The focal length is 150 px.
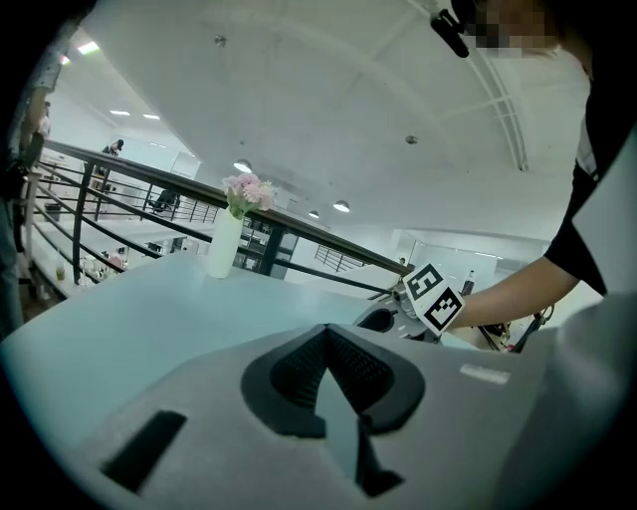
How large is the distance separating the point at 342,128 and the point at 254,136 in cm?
251.0

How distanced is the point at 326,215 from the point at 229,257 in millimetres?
6952

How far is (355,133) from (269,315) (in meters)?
3.817

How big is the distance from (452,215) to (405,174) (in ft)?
5.583

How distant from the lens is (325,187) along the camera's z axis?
5574mm

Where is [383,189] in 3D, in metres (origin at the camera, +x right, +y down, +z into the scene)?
(1.910, -2.014, 4.442)

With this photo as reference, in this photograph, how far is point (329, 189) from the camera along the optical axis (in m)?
5.640

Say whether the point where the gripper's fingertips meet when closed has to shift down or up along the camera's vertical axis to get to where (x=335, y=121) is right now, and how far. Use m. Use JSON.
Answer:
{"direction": "up", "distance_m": 2.850}

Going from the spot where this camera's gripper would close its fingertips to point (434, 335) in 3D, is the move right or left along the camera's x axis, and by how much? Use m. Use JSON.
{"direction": "right", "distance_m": 0.162}

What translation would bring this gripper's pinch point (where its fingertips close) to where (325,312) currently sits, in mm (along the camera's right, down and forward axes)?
(-2, 136, 343)

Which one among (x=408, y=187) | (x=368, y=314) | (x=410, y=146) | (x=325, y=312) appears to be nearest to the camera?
(x=368, y=314)

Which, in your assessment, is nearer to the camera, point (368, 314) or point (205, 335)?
point (205, 335)

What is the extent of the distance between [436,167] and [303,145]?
347.6 centimetres

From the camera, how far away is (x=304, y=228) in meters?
0.766

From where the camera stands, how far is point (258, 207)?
0.383 m

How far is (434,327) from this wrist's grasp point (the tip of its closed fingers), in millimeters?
172

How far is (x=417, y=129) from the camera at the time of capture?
2.101 meters

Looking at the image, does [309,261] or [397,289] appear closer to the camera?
[397,289]

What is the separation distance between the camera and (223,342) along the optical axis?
0.601 ft

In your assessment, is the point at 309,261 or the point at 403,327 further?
the point at 309,261

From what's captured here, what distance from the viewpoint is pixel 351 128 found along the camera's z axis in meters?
2.691

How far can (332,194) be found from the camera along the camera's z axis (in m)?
5.921

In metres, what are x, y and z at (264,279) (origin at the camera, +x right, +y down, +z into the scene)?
(-0.223, 0.101, 0.531)

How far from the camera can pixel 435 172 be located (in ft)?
9.623

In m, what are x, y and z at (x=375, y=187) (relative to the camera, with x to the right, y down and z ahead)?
(1.726, -2.168, 4.668)

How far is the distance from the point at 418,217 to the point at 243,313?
13.032 ft

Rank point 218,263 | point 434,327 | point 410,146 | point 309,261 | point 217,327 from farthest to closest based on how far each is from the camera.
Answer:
point 309,261 → point 410,146 → point 218,263 → point 217,327 → point 434,327
